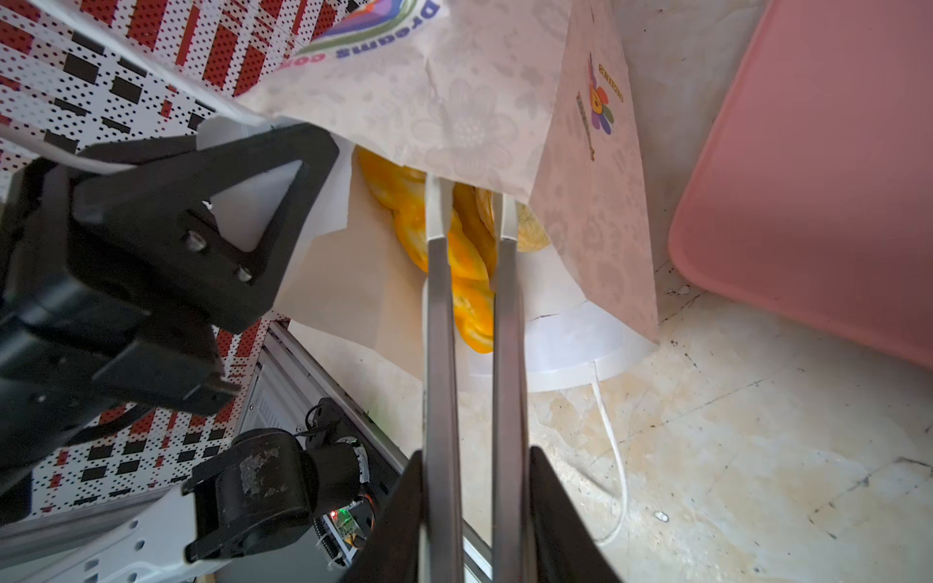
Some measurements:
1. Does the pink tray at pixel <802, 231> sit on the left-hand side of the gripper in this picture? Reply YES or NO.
NO
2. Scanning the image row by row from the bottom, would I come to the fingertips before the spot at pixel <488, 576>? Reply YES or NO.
NO
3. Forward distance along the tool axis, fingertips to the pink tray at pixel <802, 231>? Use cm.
12.6 centimeters
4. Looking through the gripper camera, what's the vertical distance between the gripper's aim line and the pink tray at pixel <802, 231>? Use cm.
up: 2.6 centimeters
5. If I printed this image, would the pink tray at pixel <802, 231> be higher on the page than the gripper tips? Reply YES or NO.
YES
